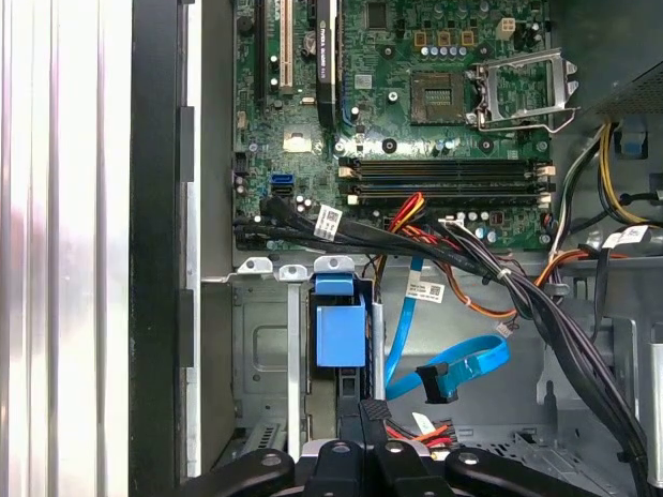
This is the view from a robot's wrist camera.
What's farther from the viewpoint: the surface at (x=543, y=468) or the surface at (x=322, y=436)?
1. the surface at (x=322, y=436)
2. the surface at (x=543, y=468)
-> 2.
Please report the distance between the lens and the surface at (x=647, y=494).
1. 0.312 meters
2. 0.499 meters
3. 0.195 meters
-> 3.
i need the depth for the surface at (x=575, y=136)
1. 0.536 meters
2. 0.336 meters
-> 2.
